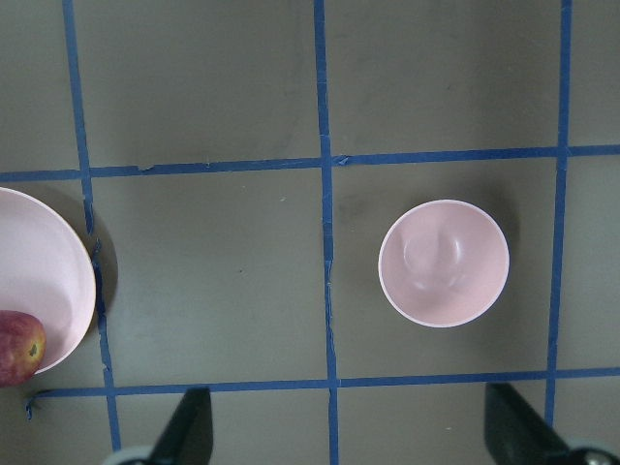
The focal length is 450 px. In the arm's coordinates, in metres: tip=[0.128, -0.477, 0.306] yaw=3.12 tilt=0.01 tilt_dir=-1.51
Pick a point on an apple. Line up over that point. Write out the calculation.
Apple: at (22, 333)
Going straight down, the gripper lands at: (326, 263)
Gap right in the picture ≈ -0.287 m
Gap up in the picture ≈ -0.053 m
Picture right, in the arm's axes = (cos(yaw), sin(yaw)) = (cos(3.12), sin(3.12)) = (-1.000, 0.022)
Picture up, in the arm's axes = (-sin(yaw), cos(yaw)) = (-0.022, -1.000)
Move = gap right × picture right + gap up × picture up = -0.287 × (-1.000, 0.022) + (-0.053) × (-0.022, -1.000) = (0.288, 0.047) m
New position = tip + move = (0.128, -0.477) + (0.288, 0.047) = (0.416, -0.430) m
Length of the move = √(0.288² + 0.047²) = 0.292 m
Lined up before moving (within 0.02 m)? 0.292 ≥ 0.02, so no
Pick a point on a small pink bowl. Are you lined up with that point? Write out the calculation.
Small pink bowl: at (444, 259)
Going straight down, the gripper lands at: (326, 263)
Gap right in the picture ≈ 0.119 m
Gap up in the picture ≈ 0.004 m
Picture right, in the arm's axes = (cos(yaw), sin(yaw)) = (cos(3.12), sin(3.12)) = (-1.000, 0.022)
Picture up, in the arm's axes = (-sin(yaw), cos(yaw)) = (-0.022, -1.000)
Move = gap right × picture right + gap up × picture up = 0.119 × (-1.000, 0.022) + 0.004 × (-0.022, -1.000) = (-0.119, -0.001) m
New position = tip + move = (0.128, -0.477) + (-0.119, -0.001) = (0.009, -0.478) m
Length of the move = √((-0.119)² + (-0.001)²) = 0.119 m
Lined up (within 0.02 m)? 0.119 ≥ 0.02, so no
